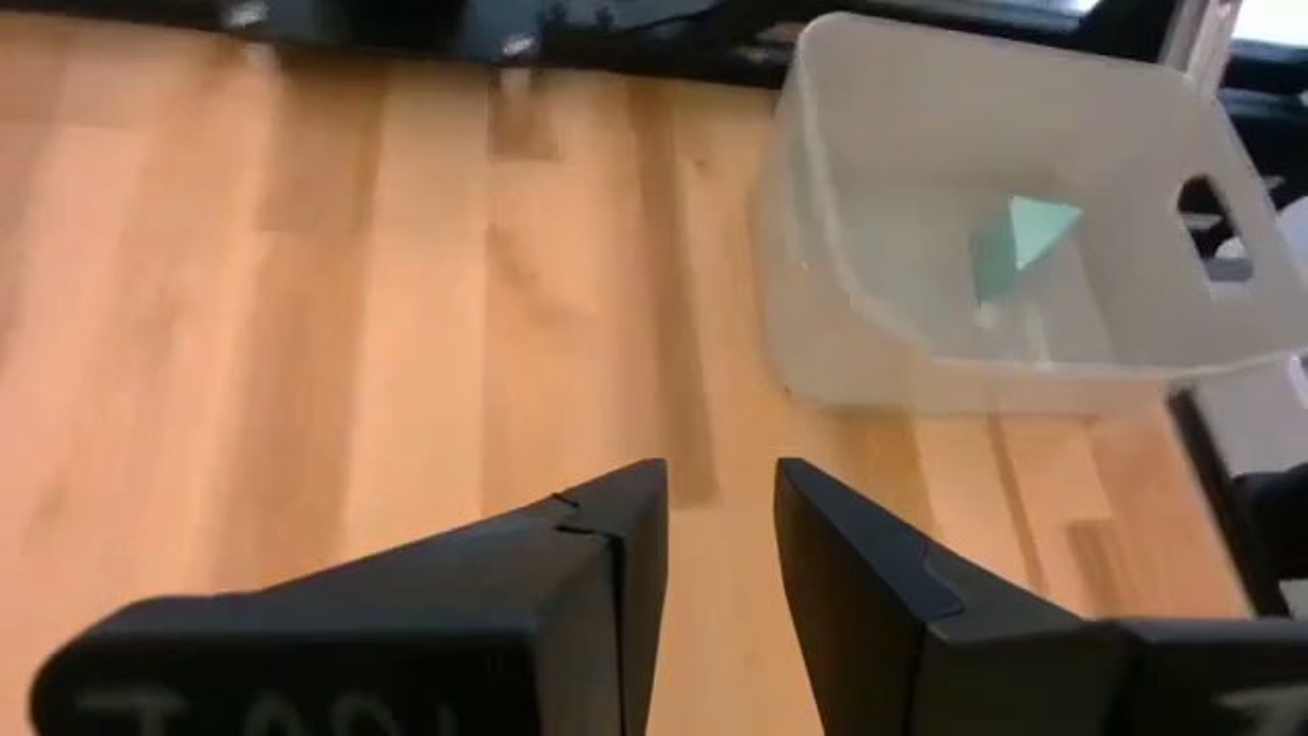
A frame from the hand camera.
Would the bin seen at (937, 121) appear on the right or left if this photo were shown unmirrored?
right

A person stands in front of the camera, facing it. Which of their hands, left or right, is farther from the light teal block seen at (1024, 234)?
right

